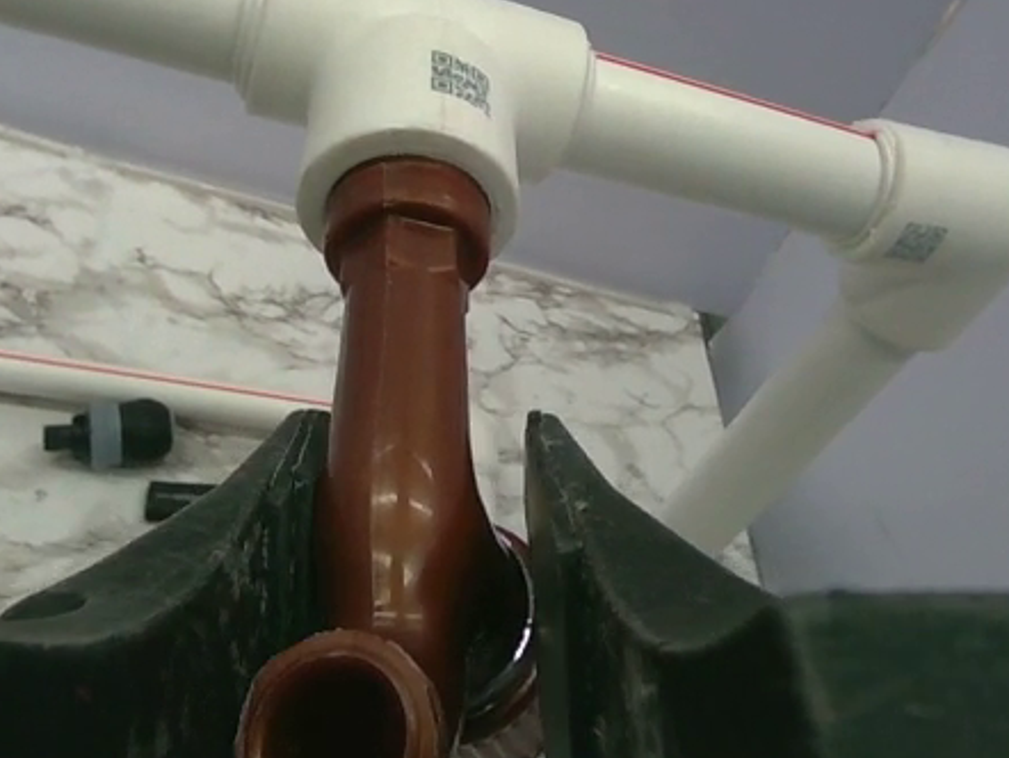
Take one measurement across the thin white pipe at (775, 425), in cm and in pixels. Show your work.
True size ≈ 2.4 cm
Endpoints: (749, 401), (811, 459)
Size in pixels = √((811 - 749)² + (459 - 401)²) = 85 px
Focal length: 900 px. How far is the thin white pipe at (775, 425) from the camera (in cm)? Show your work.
Distance = focal length × true size / size in pixels = 900 × 2.4 / 85 = 25.4 cm
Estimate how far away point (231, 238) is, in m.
0.671
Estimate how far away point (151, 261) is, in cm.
62.8
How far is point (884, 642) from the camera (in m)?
0.032
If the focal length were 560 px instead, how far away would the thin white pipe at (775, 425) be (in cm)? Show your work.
Distance = focal length × true size / size in pixels = 560 × 2.4 / 85 = 15.8 cm
